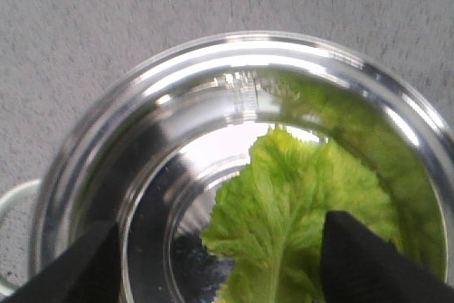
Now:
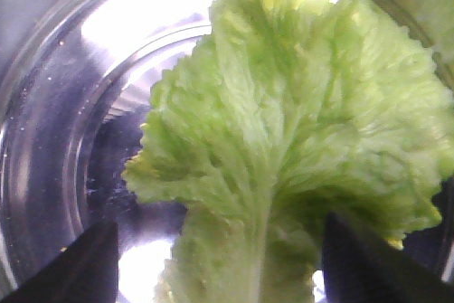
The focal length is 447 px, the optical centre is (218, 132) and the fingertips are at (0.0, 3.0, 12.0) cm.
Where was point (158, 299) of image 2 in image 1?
out of view
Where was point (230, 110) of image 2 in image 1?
[260, 203]
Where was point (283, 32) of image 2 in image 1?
[290, 161]
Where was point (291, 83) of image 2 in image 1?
[295, 188]
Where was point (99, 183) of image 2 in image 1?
[184, 247]
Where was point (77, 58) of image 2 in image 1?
[174, 176]
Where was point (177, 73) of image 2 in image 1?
[231, 184]
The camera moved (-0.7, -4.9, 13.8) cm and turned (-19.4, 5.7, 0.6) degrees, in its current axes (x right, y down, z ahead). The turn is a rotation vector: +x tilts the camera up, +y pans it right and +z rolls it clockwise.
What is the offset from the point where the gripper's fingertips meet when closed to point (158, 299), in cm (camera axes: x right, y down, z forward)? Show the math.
Same point in image 1: out of view, so can't triangulate
Depth: about 14.0 cm
Right of the camera = (x - centre x) * depth / focal length = (158 - 218) * 14.0 / 447 = -1.9 cm
Down from the camera = (y - centre y) * depth / focal length = (299 - 132) * 14.0 / 447 = 5.2 cm
Offset = (right, down, depth) - fingertips = (-1.9, 5.2, 14.0) - (0.0, 3.0, 12.0) = (-1.9, 2.2, 2.0) cm
Would the fingertips close on that exact spot? no
